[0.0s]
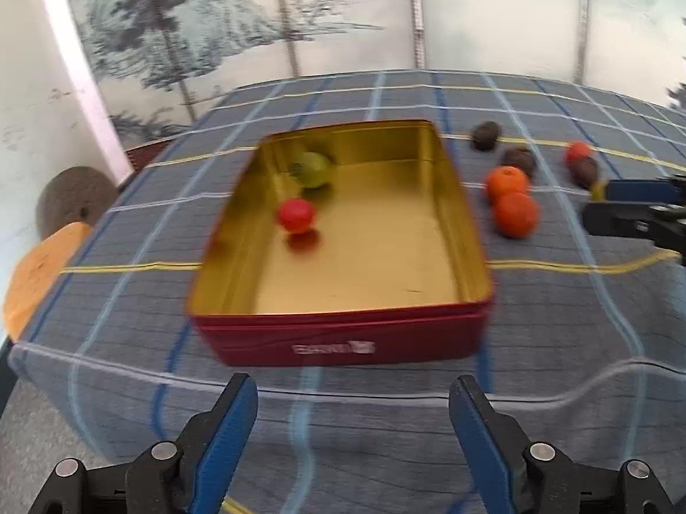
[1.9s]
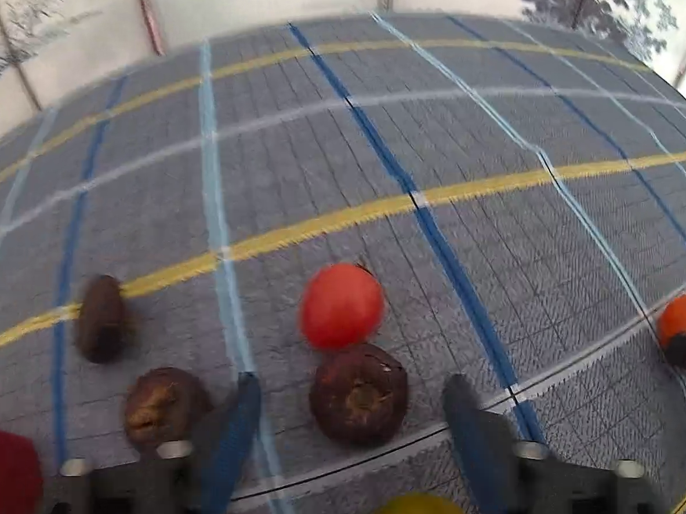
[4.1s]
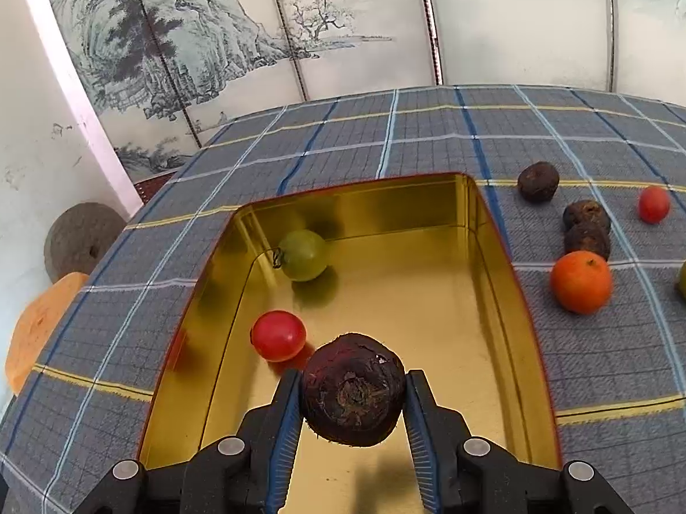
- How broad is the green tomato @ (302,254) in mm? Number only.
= 36
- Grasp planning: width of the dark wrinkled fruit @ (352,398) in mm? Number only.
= 32
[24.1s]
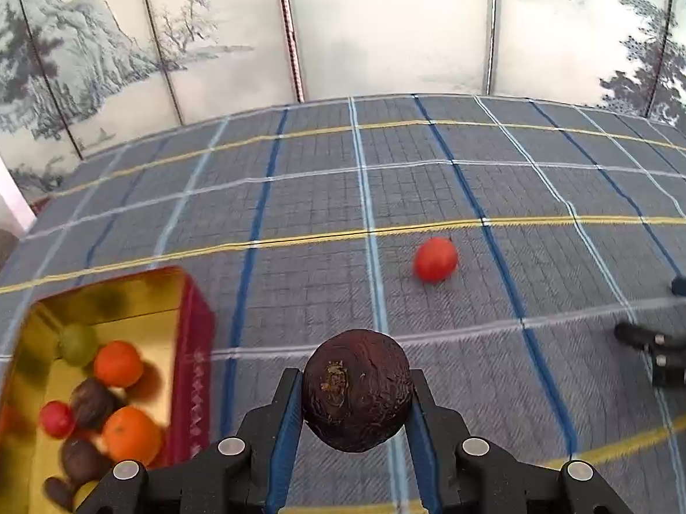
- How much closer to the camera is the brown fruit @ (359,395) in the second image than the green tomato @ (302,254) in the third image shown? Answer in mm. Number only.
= 120
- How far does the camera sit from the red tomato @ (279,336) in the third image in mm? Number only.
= 194
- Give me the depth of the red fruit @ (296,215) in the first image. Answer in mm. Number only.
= 283
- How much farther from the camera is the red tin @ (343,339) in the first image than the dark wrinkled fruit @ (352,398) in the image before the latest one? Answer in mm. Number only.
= 89
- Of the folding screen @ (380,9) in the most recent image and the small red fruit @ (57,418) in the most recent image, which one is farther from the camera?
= folding screen
